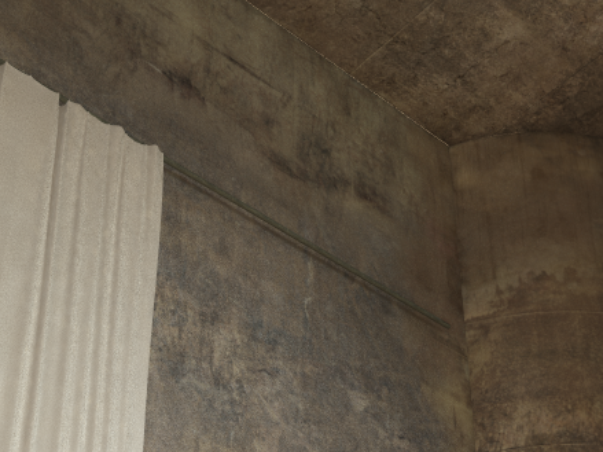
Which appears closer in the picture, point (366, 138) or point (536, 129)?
point (366, 138)

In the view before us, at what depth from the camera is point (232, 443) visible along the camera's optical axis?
948cm

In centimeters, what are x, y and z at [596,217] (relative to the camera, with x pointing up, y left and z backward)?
(8, -323, -1351)

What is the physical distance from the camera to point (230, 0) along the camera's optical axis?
12.8m

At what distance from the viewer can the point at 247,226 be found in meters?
11.1

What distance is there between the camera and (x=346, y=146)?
12.9 meters

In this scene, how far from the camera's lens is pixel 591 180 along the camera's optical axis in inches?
546

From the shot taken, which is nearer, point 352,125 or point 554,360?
point 554,360

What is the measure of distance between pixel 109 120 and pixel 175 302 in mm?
1706

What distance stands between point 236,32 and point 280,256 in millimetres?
2586

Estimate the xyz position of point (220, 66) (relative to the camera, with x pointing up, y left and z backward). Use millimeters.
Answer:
(1467, 768, -12098)

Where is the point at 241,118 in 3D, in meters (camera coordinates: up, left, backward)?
(0.97, 0.57, -11.88)

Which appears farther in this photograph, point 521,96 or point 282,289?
point 521,96

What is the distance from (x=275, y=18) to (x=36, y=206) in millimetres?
4748

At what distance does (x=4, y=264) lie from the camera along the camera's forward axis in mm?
8647

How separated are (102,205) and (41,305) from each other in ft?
4.31

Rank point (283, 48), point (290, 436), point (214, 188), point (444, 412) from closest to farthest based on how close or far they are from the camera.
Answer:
point (290, 436) < point (214, 188) < point (444, 412) < point (283, 48)

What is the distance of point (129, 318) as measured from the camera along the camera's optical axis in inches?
363

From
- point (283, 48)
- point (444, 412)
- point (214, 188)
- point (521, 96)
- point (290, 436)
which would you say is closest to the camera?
point (290, 436)

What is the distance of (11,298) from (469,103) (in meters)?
6.97

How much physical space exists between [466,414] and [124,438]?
4.50m

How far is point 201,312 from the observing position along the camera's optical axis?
10.1 m

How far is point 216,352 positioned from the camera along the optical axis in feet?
32.6
